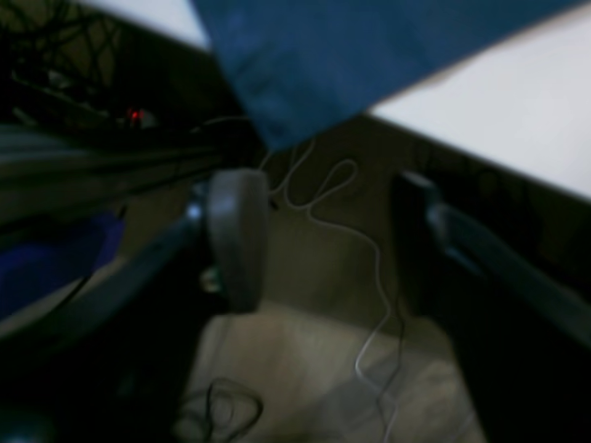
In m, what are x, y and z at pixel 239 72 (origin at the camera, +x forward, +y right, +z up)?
(0.145, -0.023, 0.063)

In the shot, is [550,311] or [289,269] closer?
[550,311]

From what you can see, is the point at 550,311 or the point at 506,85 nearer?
the point at 550,311

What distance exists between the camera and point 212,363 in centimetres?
103.3

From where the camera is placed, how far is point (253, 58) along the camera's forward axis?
14.3cm

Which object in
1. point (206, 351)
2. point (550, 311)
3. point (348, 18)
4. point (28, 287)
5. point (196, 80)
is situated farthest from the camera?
point (206, 351)

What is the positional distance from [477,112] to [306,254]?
81.9cm

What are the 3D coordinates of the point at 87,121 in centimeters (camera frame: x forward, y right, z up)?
(81.7, -47.1, 22.9)

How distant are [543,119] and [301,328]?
0.938m

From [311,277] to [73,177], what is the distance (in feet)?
2.510

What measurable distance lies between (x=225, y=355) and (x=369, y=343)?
1.416 ft

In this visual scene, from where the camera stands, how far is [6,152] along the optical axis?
0.209m

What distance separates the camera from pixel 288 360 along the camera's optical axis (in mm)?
1029

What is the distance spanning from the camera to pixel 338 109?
0.147 metres

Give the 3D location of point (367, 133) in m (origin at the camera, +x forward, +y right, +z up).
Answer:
(0.863, 0.188, 0.229)

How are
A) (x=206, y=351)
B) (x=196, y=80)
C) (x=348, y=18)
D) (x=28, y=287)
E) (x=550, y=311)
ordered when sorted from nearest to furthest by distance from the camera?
(x=550, y=311) < (x=348, y=18) < (x=28, y=287) < (x=196, y=80) < (x=206, y=351)

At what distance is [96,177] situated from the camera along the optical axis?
0.931 feet

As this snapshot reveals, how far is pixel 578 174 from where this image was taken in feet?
0.495

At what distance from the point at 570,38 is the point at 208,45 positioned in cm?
15.7

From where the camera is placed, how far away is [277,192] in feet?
2.984

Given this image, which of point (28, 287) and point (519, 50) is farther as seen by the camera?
point (28, 287)

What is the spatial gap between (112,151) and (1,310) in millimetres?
150

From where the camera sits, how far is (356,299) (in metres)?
0.981
